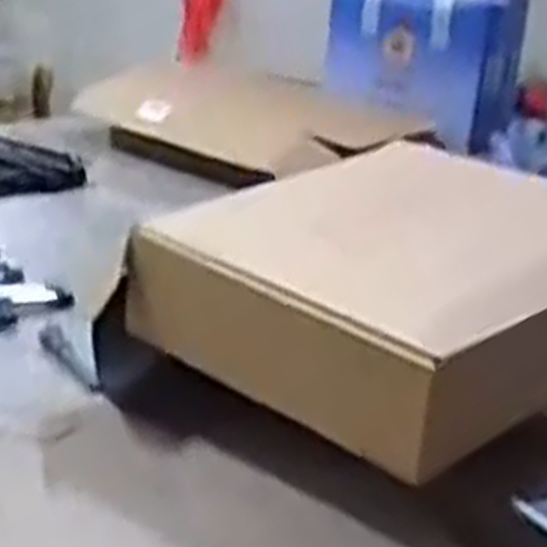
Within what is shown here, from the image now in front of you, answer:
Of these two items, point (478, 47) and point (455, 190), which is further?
point (478, 47)

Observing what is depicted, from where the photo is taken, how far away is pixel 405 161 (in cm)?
102.1

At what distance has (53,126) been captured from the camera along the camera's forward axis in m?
1.611

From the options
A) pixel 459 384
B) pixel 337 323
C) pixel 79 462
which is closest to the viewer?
pixel 337 323

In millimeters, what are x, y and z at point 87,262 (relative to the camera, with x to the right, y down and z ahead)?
(-177, -11, 1184)

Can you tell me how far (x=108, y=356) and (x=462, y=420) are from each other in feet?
0.884

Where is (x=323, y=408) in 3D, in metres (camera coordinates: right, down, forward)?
(0.030, 0.082, 0.775)

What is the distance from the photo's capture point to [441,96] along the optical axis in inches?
60.26

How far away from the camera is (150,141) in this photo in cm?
149.7

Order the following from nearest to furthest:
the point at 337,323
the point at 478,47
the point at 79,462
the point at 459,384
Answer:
the point at 337,323 → the point at 79,462 → the point at 459,384 → the point at 478,47

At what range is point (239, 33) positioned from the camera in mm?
2155

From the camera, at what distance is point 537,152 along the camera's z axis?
54.81 inches

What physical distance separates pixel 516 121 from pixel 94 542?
0.874 m

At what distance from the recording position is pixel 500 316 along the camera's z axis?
3.051 ft

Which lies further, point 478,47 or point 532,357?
point 478,47

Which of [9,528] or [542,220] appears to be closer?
[9,528]

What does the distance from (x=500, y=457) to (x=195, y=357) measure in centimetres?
20.5

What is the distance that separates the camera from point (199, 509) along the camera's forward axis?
81.4 centimetres

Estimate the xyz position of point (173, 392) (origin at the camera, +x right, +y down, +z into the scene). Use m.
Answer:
(-0.074, 0.088, 0.928)

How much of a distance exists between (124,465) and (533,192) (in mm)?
343

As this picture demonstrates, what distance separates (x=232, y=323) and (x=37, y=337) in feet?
0.834

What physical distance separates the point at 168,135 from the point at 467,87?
36.1 cm

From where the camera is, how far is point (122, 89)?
5.226 feet
